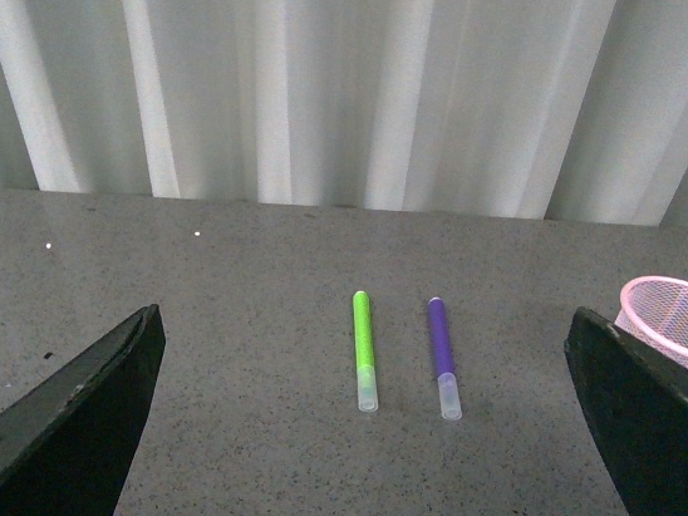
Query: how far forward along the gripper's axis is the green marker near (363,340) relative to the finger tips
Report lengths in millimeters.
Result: 262 mm
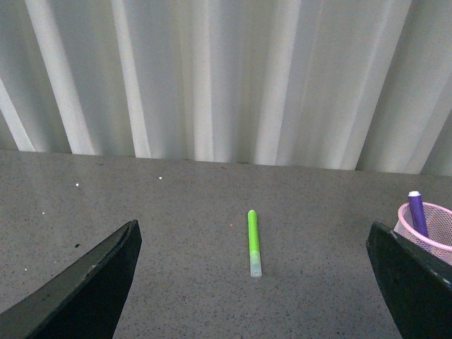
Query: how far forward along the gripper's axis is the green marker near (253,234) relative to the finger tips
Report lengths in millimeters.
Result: 272 mm
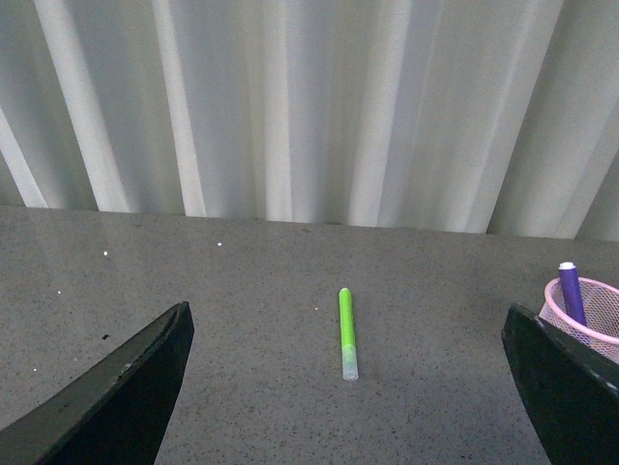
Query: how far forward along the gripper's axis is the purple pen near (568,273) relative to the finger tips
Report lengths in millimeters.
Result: 243 mm
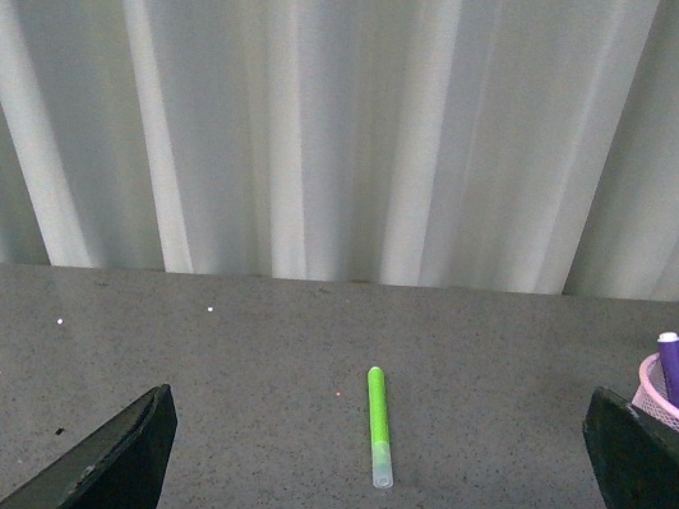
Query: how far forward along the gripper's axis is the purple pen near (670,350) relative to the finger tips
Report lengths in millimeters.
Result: 241 mm
